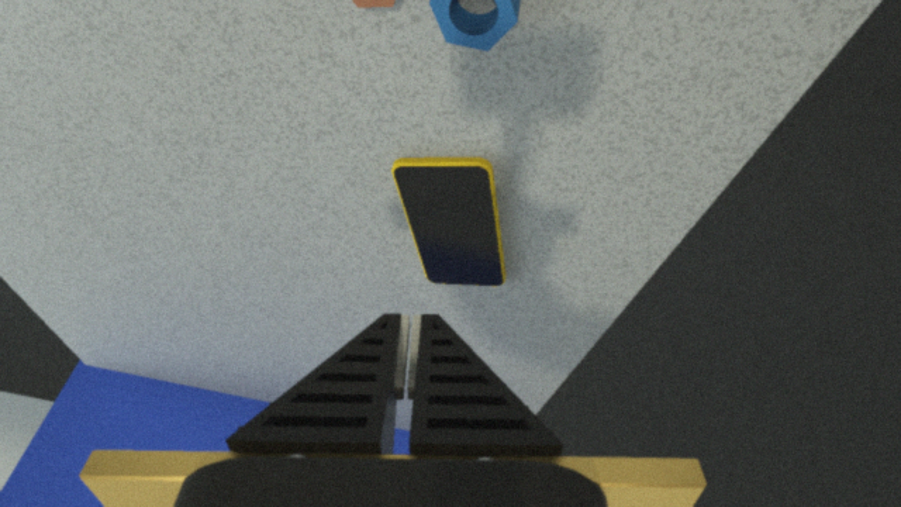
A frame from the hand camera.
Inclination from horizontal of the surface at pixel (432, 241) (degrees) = 0
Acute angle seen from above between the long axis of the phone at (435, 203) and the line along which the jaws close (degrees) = 81
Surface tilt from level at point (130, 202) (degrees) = 0
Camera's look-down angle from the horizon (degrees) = 36
